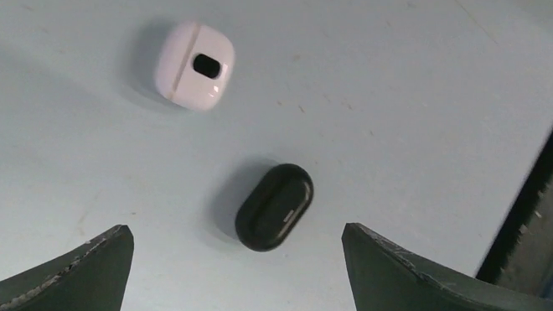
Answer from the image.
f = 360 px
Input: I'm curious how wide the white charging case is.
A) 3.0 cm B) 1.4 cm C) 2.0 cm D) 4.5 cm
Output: D)
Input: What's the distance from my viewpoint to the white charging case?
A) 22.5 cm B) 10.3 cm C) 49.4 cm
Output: A)
